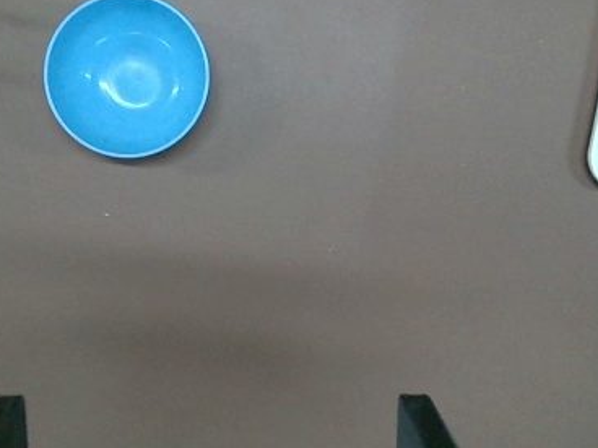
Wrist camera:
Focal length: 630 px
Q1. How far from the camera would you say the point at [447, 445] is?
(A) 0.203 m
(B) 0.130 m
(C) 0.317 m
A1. B

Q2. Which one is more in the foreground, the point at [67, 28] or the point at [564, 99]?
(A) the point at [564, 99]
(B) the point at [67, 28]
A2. B

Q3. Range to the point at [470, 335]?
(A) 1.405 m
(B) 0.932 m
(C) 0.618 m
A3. C

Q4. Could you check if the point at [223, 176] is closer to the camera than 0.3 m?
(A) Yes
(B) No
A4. B

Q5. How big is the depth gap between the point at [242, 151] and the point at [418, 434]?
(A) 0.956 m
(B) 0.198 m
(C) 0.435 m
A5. C

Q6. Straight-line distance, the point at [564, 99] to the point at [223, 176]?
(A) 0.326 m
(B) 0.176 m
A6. A

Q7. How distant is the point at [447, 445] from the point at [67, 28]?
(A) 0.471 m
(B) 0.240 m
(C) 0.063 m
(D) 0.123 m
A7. A

